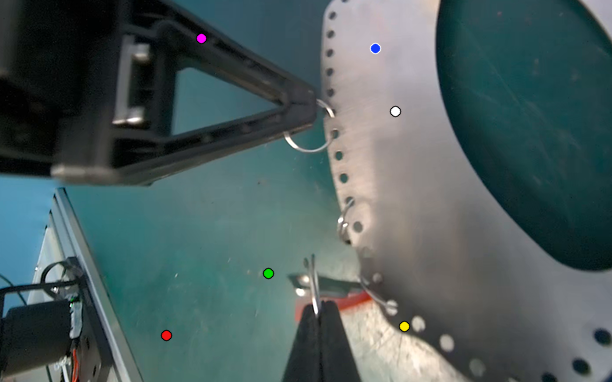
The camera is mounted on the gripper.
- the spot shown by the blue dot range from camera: 13.6cm
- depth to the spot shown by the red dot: 26.4cm
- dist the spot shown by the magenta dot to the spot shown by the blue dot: 7.9cm
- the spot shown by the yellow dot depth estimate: 11.8cm
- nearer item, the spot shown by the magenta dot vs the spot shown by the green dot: The spot shown by the magenta dot
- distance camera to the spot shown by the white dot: 13.0cm
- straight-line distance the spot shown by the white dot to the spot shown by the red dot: 24.8cm
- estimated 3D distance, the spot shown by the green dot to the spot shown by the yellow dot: 9.2cm
